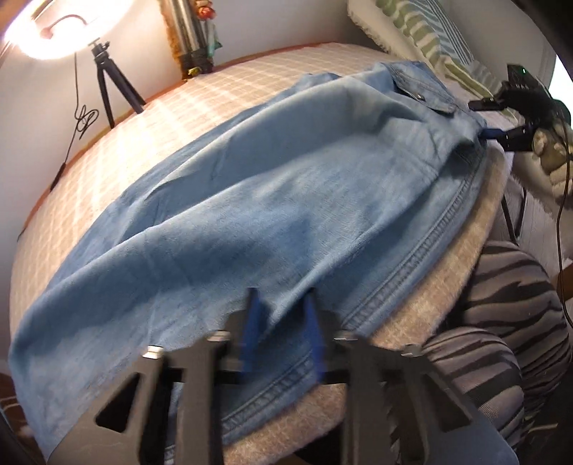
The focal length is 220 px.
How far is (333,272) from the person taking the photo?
123mm

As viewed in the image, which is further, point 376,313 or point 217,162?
point 217,162

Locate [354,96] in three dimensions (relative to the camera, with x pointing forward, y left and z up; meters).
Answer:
(0.178, -0.071, 0.143)

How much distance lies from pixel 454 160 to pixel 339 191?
14.2 centimetres

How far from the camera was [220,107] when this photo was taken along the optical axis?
259mm

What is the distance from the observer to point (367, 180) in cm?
15.0

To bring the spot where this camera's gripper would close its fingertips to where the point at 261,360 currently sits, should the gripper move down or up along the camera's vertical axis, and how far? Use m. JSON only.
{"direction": "down", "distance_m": 0.032}

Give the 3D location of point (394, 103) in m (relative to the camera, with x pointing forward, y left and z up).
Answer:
(0.175, -0.116, 0.141)

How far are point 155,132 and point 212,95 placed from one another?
11.2 centimetres

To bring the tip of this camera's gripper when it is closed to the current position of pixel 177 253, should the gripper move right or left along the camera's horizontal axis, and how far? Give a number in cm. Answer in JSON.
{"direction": "left", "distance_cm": 6.8}

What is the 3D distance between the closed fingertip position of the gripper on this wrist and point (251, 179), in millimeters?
89

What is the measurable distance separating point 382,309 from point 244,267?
85mm

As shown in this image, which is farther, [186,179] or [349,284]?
[186,179]

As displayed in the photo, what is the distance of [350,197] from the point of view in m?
0.143

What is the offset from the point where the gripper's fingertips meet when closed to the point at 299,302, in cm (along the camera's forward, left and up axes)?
(-1.5, -0.9, -0.1)

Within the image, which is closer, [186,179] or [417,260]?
[417,260]

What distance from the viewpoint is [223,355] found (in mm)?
70

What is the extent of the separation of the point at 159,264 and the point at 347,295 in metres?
0.120

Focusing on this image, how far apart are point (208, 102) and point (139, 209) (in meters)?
0.220

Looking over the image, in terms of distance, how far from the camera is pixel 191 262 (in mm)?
128

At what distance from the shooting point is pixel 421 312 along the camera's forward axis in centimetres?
11.1

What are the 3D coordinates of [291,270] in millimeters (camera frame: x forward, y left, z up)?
(124, -4, -19)

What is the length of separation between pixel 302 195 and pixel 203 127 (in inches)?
7.12

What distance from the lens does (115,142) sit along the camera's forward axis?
27.2 cm

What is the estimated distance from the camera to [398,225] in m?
0.134
